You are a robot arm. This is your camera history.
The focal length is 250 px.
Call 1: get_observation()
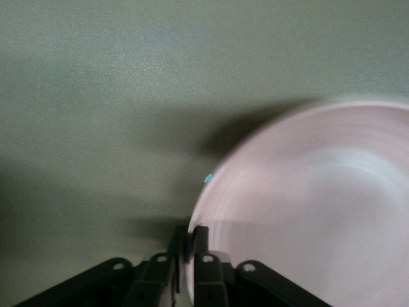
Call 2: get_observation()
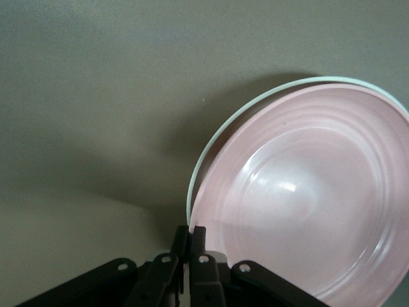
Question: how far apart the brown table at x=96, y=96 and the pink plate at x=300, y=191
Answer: 17.3 cm.

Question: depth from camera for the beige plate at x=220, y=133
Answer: 19.0 cm.

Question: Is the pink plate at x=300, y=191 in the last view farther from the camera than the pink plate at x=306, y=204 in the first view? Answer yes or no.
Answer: Yes.

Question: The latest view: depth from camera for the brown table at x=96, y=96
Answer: 17.5 cm.

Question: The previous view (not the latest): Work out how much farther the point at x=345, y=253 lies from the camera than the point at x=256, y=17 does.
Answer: 3.5 cm.

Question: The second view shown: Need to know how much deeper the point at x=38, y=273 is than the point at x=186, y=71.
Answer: 3.7 cm.

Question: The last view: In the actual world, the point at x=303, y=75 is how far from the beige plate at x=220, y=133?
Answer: 7.8 cm.

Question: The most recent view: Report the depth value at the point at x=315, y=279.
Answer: 19.3 cm.

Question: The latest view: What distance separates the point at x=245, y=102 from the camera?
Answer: 19.0 cm.

